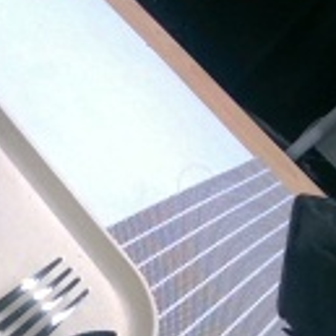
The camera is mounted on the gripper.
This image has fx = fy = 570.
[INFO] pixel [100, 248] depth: 265 mm.
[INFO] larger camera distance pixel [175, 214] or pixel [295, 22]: Pixel [295, 22].
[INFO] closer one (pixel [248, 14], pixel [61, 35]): Pixel [61, 35].
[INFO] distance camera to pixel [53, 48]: 376 mm.
